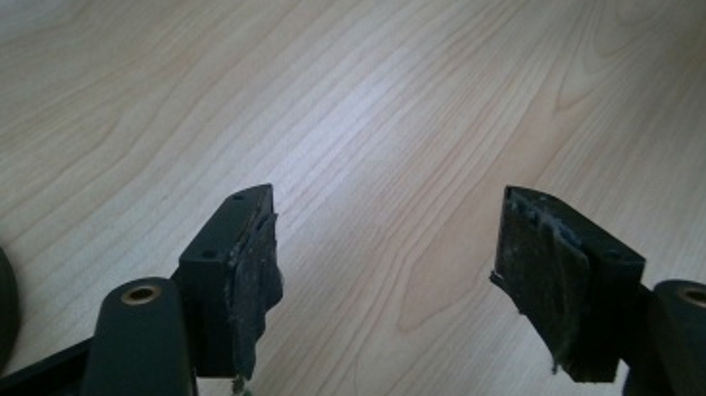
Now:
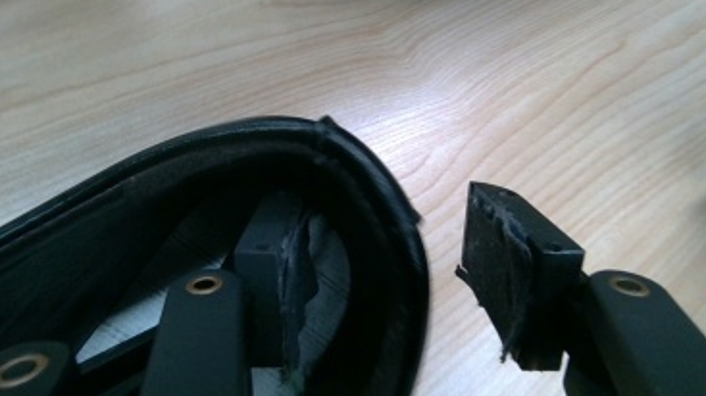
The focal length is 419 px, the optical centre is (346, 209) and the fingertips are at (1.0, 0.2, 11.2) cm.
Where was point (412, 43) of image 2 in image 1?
[83, 5]
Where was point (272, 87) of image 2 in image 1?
out of view
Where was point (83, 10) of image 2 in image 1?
out of view
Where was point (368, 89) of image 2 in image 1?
[26, 70]
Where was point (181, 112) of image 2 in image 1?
out of view
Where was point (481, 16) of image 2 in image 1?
out of view
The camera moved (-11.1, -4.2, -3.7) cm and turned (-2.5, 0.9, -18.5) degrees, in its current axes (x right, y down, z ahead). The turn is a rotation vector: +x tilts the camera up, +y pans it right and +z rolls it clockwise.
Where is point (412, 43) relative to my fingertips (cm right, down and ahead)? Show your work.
In image 1: (83, 5)
Lens distortion: small
Without the rotation = (83, 5) rotated by (2.5, -0.9, 18.5) degrees = (151, -97)
Parallax in x = 151 − 412 = -261 px
Pixels from centre = 151 − 346 = -195 px
Depth = (focal length × move right − pixels from centre × move ahead) ÷ parallax = (419 × (-11.1) − (-195) × (-3.7)) ÷ (-261) = (-4650.9 − 721.5) ÷ (-261) = -5372.4 ÷ (-261) = 20.6 cm
Right of the camera = (x − centre x) × depth ÷ focal length = (412 − 346) × 20.6 ÷ 419 = 3.2 cm
Down from the camera = (y − centre y) × depth ÷ focal length = (43 − 209) × 20.6 ÷ 419 = -8.2 cm
Offset = (right, down, depth) − fingertips = (3.2, -8.2, 20.6) − (1.0, 0.2, 11.2) = (2.2, -8.4, 9.4) cm
Between the fingers? no
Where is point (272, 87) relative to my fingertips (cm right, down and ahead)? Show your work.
In image 1: out of view, so can't triangulate
Estimated depth ≈ 17.7 cm
Right of the camera = (x − centre x) × depth ÷ focal length = (272 − 346) × 17.7 ÷ 419 = -3.1 cm
Down from the camera = (y − centre y) × depth ÷ focal length = (87 − 209) × 17.7 ÷ 419 = -5.2 cm
Offset = (right, down, depth) − fingertips = (-3.1, -5.2, 17.7) − (1.0, 0.2, 11.2) = (-4.1, -5.4, 6.5) cm
Between the fingers? no
